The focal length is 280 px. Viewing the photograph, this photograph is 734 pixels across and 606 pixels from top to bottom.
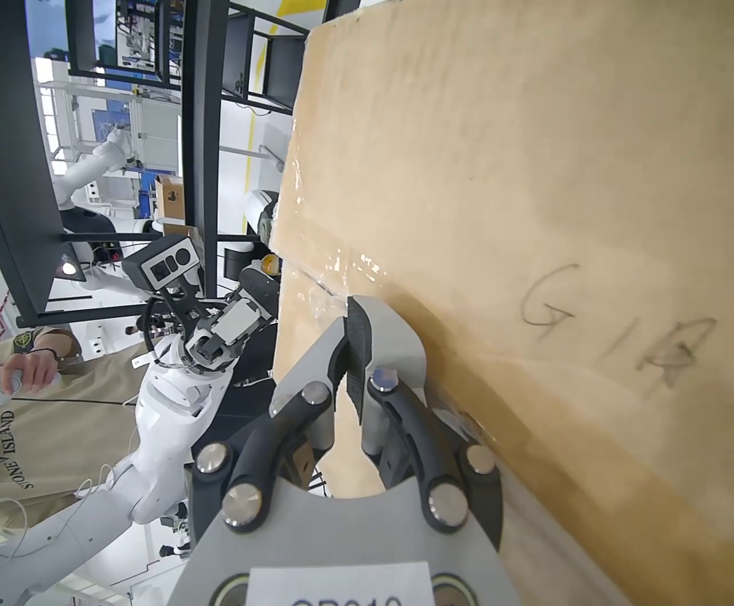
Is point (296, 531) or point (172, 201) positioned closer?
point (296, 531)

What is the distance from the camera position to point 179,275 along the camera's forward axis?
0.294 metres

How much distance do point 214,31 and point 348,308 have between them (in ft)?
1.661

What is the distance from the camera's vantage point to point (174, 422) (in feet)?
1.230

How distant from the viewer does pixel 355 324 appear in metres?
0.106

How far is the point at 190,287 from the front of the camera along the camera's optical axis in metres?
0.311

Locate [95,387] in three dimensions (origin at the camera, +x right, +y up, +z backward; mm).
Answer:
(-606, -200, -614)

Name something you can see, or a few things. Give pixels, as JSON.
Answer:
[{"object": "lid", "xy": [516, 173]}]

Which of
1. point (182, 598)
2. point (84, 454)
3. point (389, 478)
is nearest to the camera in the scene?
point (182, 598)

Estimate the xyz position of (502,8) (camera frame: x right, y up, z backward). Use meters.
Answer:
(0.042, 0.086, -0.073)

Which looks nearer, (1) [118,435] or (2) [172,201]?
(1) [118,435]

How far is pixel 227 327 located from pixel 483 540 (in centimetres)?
24.1

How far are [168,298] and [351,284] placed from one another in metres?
0.249

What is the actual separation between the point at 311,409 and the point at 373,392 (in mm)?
18

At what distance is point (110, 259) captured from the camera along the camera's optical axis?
1073 mm

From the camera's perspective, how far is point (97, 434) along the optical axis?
58.0cm

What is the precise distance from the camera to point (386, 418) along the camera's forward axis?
7.9 centimetres

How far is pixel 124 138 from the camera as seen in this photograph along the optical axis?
107.3cm
